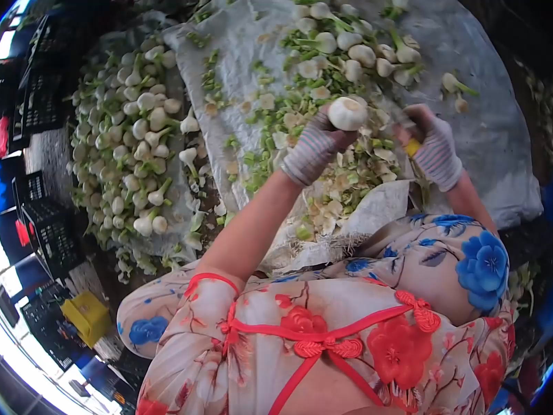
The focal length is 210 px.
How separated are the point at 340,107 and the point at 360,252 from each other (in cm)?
29.8

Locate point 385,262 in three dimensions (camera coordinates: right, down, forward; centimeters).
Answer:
(14.7, 7.3, 25.3)

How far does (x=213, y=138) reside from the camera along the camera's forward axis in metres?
0.52

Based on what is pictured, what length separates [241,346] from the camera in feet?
0.54

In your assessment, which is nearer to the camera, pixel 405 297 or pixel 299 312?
pixel 405 297

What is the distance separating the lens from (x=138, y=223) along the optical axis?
56.5cm

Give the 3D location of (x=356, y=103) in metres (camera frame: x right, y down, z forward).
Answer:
(0.107, -0.137, 0.242)

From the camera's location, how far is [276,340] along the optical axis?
16.0 cm

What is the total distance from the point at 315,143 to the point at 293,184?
0.211 feet

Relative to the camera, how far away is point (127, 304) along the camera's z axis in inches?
9.88

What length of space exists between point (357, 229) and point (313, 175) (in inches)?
6.73

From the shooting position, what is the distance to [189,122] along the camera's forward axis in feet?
1.62

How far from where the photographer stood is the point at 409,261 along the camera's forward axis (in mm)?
192

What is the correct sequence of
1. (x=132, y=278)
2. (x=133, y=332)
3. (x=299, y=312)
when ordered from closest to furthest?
(x=299, y=312) → (x=133, y=332) → (x=132, y=278)

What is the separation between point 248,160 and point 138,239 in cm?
52.7

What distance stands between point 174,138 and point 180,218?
25.1cm

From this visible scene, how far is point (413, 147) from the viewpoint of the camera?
0.725ft

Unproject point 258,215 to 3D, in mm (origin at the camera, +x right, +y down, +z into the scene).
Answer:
(-24, 10, 277)

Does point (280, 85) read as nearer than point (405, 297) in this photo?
No

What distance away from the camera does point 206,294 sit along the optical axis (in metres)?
0.23

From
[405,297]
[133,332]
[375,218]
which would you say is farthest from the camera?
[375,218]

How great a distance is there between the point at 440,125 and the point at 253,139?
1.378 feet
